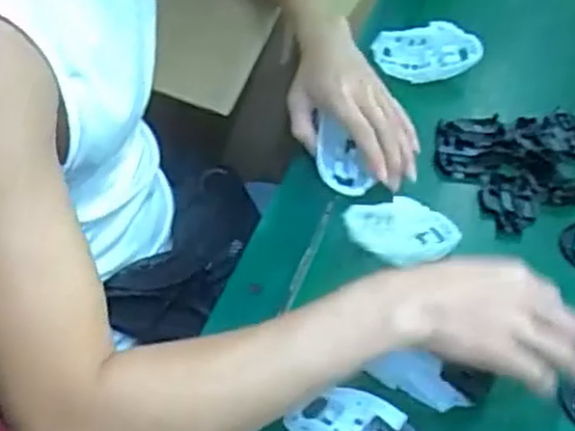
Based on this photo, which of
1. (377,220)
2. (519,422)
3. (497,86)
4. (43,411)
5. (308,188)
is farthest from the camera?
(497,86)

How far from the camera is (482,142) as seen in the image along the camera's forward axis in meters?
0.78

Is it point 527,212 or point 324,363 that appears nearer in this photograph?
point 324,363

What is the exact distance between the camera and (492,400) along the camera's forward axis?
22.74 inches

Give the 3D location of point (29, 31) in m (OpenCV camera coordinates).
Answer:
(-0.153, -0.109, 0.465)

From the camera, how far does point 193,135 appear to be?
2.757ft

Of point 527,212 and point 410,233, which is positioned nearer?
point 410,233

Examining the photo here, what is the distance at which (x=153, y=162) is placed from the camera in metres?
0.79

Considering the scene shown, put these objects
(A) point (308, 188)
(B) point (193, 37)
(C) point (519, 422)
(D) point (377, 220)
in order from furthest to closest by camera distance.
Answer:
1. (B) point (193, 37)
2. (A) point (308, 188)
3. (D) point (377, 220)
4. (C) point (519, 422)

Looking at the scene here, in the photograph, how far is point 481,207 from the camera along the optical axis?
2.393ft

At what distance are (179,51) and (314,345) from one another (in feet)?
1.91

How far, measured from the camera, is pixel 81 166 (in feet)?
1.89

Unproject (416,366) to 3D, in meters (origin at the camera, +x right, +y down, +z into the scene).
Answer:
(0.098, 0.115, 0.577)

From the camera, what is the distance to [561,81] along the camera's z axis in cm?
86.0

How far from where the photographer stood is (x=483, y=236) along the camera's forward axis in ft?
2.34

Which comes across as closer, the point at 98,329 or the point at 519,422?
the point at 98,329

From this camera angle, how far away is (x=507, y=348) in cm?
49.7

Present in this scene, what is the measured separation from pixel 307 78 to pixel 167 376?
0.35 metres

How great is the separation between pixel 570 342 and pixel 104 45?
40.4 centimetres

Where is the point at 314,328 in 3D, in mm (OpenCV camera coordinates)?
(18, 72, 489)

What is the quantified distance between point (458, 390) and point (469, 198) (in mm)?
225

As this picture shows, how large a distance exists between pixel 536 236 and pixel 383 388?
238 millimetres

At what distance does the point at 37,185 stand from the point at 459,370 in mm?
329
